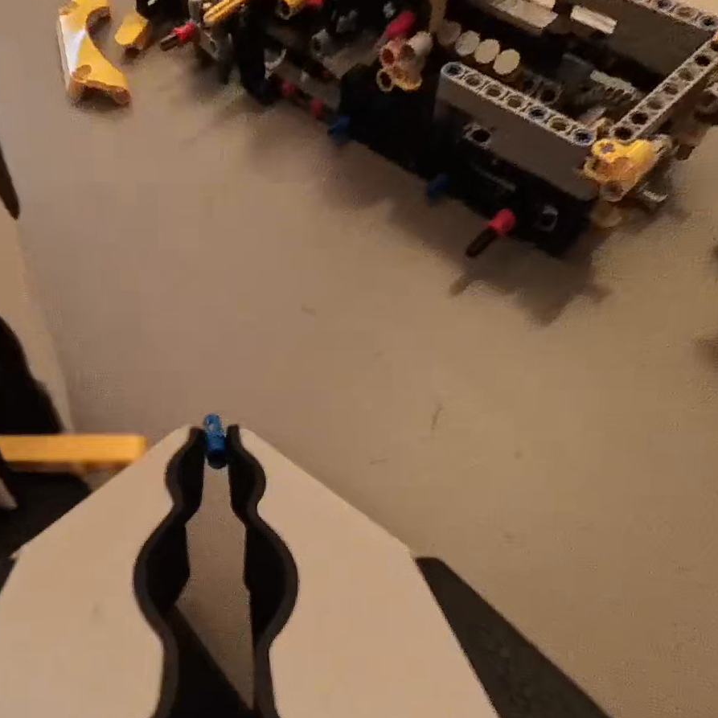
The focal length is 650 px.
Along the camera's viewing axis, how much farther is the spot at [305, 227] than the spot at [641, 663]? Reply in plain English.
=> Roughly 8.6cm farther from the camera.
Please tell me the depth of the yellow beam at pixel [71, 450] as seen from the camera. Reply in plain English.
=> Roughly 16.2cm from the viewpoint.
Give the depth of the spot at [676, 207] relative to the camera. Reply in plain English.
=> The depth is 27.6cm.
how far away is the spot at [84, 593] from the camera in this shot
Reply in plain English.
=> The spot at [84, 593] sits about 7.8cm away.
what is distance between the yellow beam at pixel [71, 450] and the spot at [235, 313]
Reply in plain English.
=> roughly 8.8cm
which of the spot at [386, 44] and the spot at [521, 477] does the camera see from farther away
Reply in plain English.
=> The spot at [386, 44] is the more distant one.
